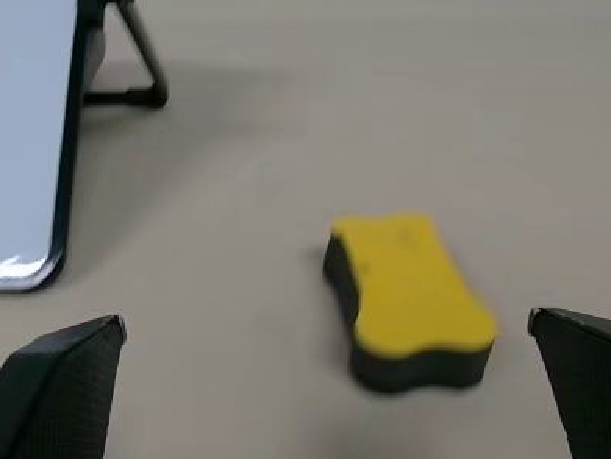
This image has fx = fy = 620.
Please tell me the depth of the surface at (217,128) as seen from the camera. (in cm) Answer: 30.5 cm
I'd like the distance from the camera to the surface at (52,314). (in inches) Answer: 7.8 in
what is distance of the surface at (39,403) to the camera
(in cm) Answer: 6.6 cm
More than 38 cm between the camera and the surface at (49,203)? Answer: No
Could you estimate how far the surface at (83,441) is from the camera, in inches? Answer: 3.1 in
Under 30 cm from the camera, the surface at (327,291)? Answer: Yes
